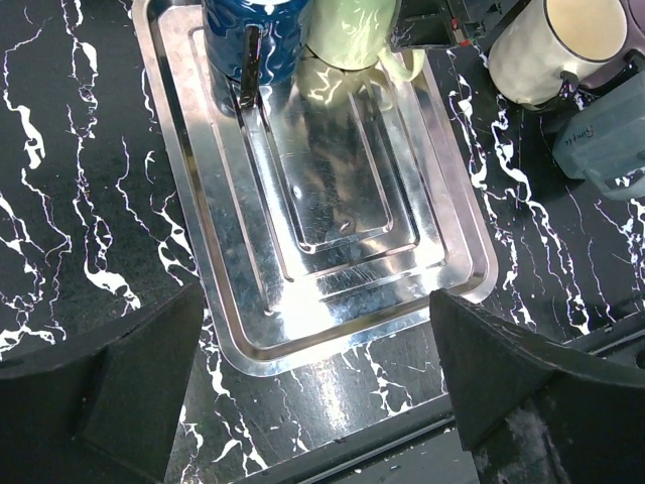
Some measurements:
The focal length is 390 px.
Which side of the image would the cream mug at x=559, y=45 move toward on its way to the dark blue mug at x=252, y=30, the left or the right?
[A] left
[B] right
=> A
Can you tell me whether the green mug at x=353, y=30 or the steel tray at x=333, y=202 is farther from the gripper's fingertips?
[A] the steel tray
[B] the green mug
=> B
